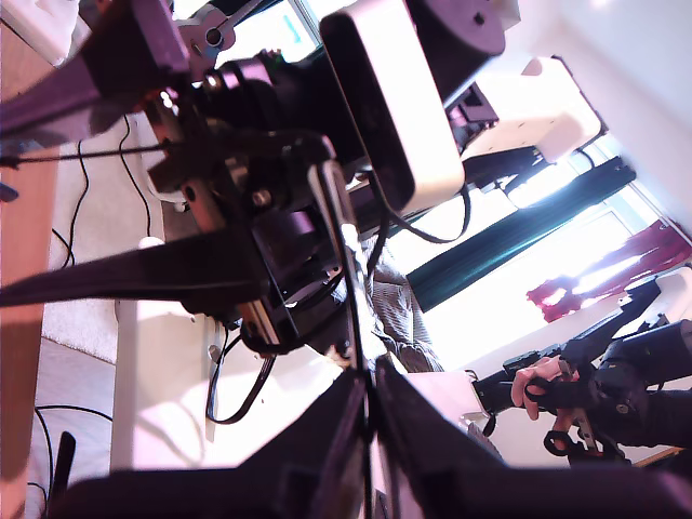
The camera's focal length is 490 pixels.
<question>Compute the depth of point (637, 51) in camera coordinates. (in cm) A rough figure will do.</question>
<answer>Approximately 282 centimeters</answer>
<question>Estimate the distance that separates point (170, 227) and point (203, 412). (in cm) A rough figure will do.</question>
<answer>Approximately 184 centimeters</answer>
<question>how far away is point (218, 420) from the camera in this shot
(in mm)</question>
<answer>Approximately 416 millimeters</answer>
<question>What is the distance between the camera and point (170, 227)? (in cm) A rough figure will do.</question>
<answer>Approximately 210 centimeters</answer>
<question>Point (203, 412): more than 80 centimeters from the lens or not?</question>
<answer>No</answer>
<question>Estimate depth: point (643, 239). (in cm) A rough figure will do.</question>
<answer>Approximately 307 centimeters</answer>
